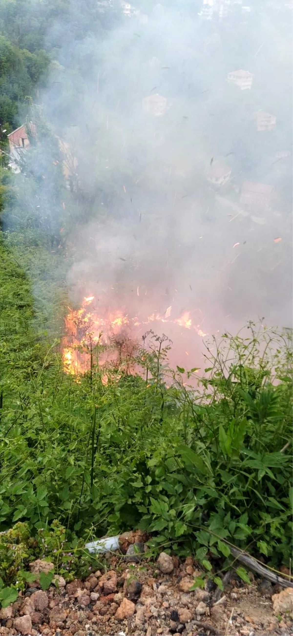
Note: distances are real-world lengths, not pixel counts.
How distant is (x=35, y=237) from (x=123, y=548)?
7.08 metres

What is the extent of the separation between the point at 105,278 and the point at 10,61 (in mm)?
8149

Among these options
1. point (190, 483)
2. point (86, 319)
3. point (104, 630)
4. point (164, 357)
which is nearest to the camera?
point (104, 630)

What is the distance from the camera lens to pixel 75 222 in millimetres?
8562

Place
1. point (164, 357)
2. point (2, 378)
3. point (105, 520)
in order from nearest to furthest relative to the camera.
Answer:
point (105, 520) → point (2, 378) → point (164, 357)

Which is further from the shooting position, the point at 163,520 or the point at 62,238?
the point at 62,238

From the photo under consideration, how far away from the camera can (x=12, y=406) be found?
2619mm

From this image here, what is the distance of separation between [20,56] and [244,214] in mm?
7638

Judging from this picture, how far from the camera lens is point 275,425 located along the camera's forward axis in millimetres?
1471

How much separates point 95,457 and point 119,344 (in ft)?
12.8

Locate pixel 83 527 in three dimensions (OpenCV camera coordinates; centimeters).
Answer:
(-25, 85, 163)

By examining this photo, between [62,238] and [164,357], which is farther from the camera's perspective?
[62,238]

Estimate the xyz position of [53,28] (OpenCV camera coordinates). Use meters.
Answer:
(-2.50, -7.77, 10.78)

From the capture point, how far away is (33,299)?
6.20 meters

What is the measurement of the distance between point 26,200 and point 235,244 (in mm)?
4495

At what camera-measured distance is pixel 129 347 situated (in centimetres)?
575

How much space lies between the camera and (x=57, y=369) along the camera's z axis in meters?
3.66

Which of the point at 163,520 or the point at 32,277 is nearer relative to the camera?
the point at 163,520

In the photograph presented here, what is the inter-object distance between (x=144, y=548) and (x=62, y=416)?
0.95 m

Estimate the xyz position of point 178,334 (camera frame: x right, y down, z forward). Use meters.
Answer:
(0.51, 0.27, 6.41)

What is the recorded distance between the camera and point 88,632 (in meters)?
1.17

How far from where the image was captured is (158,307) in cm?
683

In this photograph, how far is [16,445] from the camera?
1.88 metres
